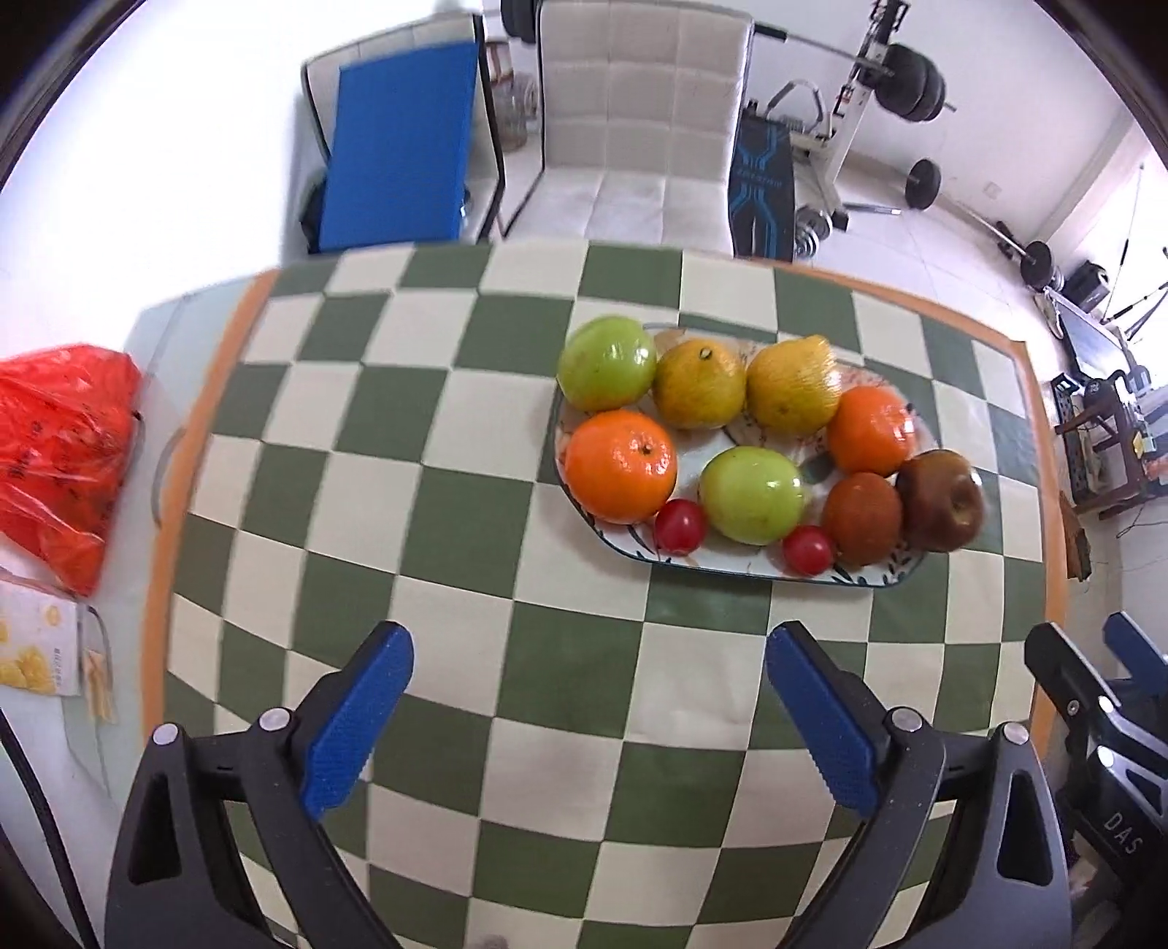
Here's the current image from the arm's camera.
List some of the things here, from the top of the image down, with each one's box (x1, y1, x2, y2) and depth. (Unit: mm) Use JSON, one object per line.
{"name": "green apple", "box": [557, 315, 657, 412], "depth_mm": 229}
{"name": "oval patterned plate", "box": [552, 324, 937, 587], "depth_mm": 245}
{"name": "yellow lemon", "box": [747, 335, 842, 437], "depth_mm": 229}
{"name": "yellow lemon", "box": [653, 339, 747, 429], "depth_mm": 233}
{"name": "orange fruit", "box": [826, 386, 915, 477], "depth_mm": 229}
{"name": "orange fruit", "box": [563, 410, 677, 524], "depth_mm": 221}
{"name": "green apple", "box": [699, 446, 804, 546], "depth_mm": 219}
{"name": "dark brown apple", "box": [896, 449, 985, 552], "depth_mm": 194}
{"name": "orange fruit", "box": [821, 472, 903, 567], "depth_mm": 215}
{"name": "small red fruit", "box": [653, 499, 708, 556], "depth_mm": 234}
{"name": "small red fruit", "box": [782, 525, 834, 577], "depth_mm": 225}

